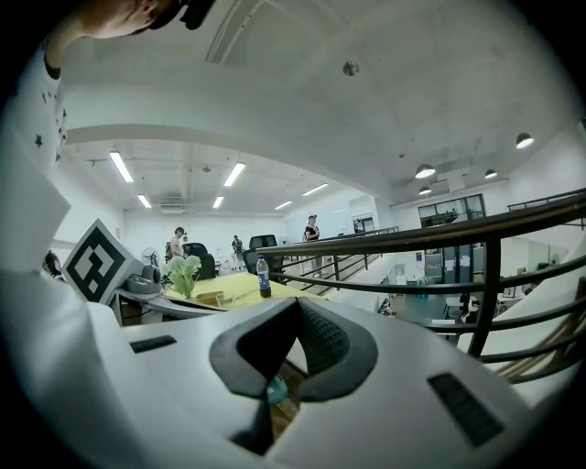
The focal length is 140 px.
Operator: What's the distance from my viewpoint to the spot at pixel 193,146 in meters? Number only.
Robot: 2.53
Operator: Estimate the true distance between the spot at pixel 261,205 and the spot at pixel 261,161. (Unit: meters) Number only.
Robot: 2.79
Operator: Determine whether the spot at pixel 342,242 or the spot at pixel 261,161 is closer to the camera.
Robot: spot at pixel 342,242
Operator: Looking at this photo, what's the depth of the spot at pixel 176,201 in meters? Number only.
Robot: 4.84
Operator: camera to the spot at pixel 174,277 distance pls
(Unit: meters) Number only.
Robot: 0.41
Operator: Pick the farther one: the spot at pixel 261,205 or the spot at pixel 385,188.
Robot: spot at pixel 261,205
